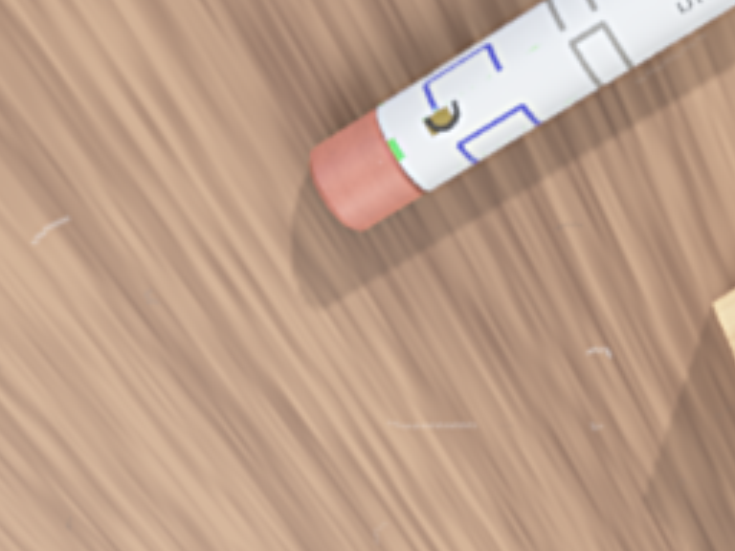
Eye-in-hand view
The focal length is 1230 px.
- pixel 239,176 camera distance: 181 mm
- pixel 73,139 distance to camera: 178 mm
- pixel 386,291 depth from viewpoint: 191 mm
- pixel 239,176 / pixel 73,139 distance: 24 mm
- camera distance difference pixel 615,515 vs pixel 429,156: 53 mm
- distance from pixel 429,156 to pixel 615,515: 86 mm
